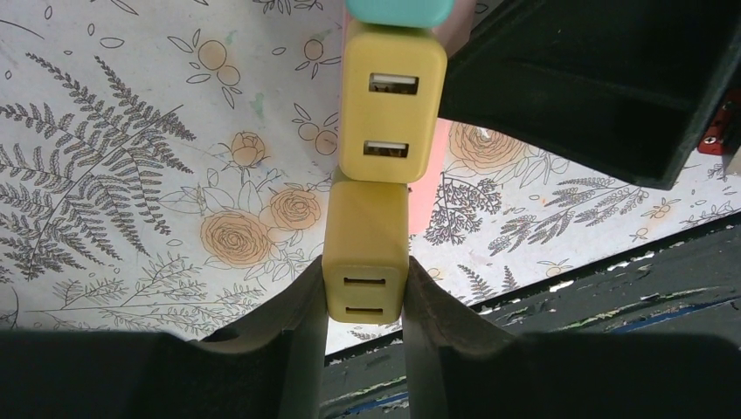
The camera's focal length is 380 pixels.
- If the pink power strip located at (451, 32) marks the destination, how far should the yellow plug located at (394, 60) travel left/right, up/down and forward/back as the camera sees it?
- Right 0.8 in, up 1.0 in, forward 1.5 in
- Does the yellow plug have a width smaller than 1.9 in? (Y/N)
- Y
